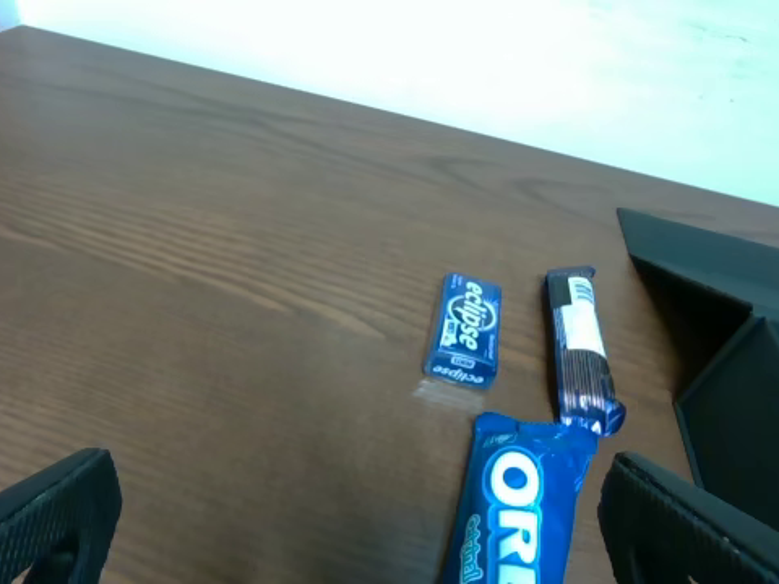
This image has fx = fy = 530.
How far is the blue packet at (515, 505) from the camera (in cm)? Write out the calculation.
Real size: about 4.6 cm
Opposite edges: (462, 494), (573, 518)
Apparent size = sqrt((573 - 462)^2 + (518 - 494)^2) = 114 px
Depth = focal length * real size / apparent size = 530 * 4.6 / 114 = 21.4 cm
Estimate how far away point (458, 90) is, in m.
0.60
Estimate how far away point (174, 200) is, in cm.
40.1
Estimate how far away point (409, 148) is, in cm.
53.2
